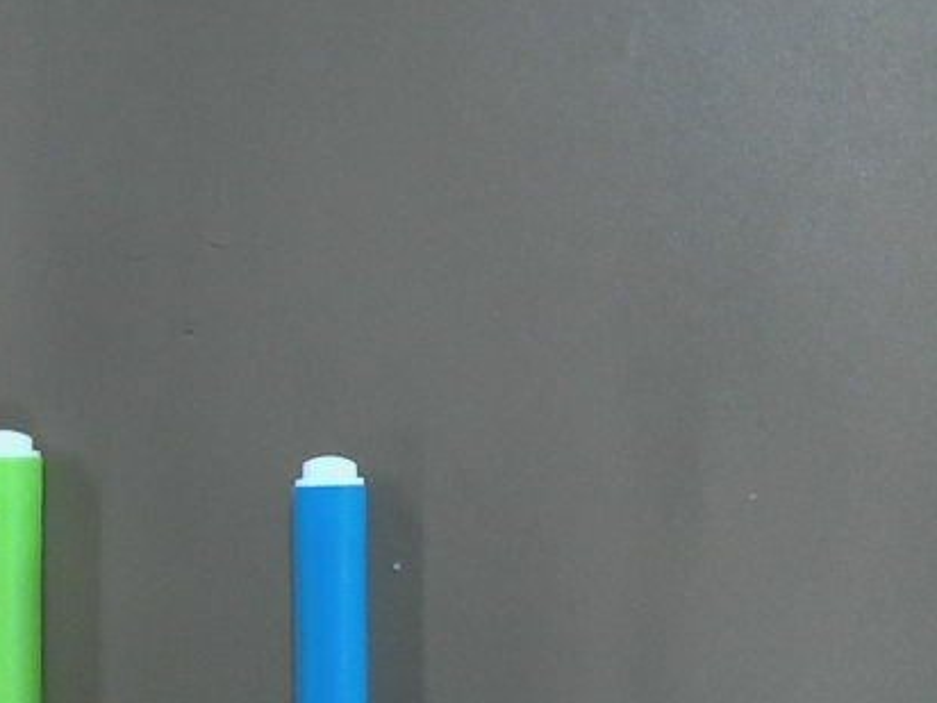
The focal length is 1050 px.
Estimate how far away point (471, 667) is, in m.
0.233
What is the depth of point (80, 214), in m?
0.250
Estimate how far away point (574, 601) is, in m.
0.234
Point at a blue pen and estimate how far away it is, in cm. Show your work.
Position in the image: (330, 581)
Edge pixels: (297, 689), (365, 689)
Size in the image = 365 − 297 = 68 px
Actual size ≈ 1.4 cm
Depth = focal length × actual size / size in the image = 1050 × 1.4 / 68 = 21.6 cm
